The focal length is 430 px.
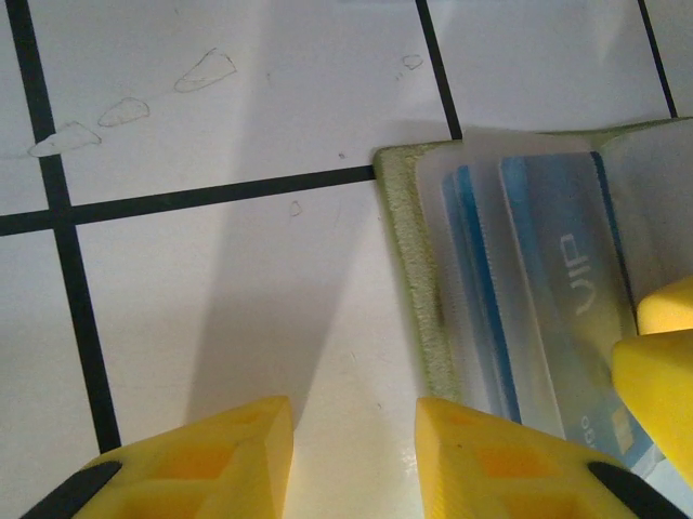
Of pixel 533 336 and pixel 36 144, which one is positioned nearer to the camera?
pixel 36 144

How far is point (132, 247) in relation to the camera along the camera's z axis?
8.9 centimetres

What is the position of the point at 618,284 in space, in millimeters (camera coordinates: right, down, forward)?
(80, 7, 124)

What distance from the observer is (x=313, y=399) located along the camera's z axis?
0.098 metres

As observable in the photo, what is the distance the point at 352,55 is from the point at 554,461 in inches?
4.04

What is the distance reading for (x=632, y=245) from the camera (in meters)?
0.134

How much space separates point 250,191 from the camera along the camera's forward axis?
99 millimetres

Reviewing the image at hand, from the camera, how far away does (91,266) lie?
8.6 cm

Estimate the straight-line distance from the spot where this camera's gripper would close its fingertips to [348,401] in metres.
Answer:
0.007

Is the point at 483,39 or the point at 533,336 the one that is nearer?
the point at 533,336

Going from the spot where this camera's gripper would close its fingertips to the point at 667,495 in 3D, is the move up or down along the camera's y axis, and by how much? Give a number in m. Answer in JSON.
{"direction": "down", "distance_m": 0.038}

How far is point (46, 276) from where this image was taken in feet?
0.271

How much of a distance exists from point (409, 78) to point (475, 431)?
0.303 ft

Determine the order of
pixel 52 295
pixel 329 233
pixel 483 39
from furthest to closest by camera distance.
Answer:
pixel 483 39, pixel 329 233, pixel 52 295

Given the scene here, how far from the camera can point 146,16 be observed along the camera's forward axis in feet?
0.315

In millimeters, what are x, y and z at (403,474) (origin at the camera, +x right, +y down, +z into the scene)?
(14, 51, 103)

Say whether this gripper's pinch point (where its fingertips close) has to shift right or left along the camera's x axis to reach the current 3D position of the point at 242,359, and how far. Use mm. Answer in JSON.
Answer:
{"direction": "left", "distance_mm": 24}

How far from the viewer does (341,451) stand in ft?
0.322

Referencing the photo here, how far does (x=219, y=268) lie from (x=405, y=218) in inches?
1.88

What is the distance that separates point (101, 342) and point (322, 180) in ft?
0.197

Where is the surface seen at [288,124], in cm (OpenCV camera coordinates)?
(-1.4, -3.4, 10.4)

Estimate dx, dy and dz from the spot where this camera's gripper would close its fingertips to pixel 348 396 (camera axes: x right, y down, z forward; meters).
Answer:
(-0.001, -0.003, 0.007)

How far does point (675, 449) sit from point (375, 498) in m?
0.067

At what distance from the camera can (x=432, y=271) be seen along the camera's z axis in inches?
4.33

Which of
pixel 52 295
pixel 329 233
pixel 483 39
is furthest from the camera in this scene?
pixel 483 39

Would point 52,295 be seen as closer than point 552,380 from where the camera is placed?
Yes

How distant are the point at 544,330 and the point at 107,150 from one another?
110 millimetres
